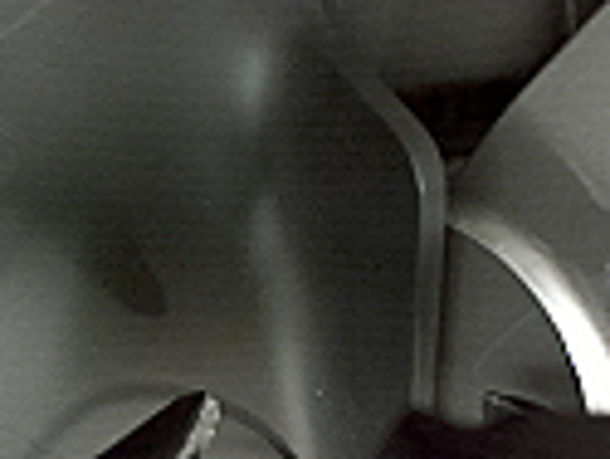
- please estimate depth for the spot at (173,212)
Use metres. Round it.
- Around 0.13 m
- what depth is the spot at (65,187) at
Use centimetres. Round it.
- Around 11 cm
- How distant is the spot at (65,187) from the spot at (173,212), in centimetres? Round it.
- Around 3 cm
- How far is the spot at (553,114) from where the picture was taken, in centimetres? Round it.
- Around 11 cm
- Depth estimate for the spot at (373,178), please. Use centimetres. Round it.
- Around 13 cm
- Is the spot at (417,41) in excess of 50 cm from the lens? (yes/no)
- No
